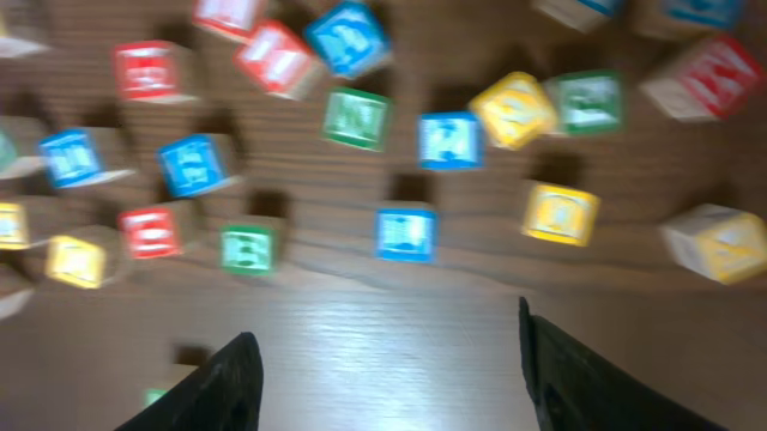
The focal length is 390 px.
Operator: If the robot must leave behind whichever item appears nearer the top of the photo, which of the blue block near (x=451, y=139) or the yellow block near (x=563, y=207) does it take?
Robot: The yellow block.
Operator: Suppose you tipped the photo onto its side so its top edge faced right. Which of the yellow block near (x=563, y=207) or the blue block near (x=451, y=139) would sit nearer the right edge?
Robot: The blue block.
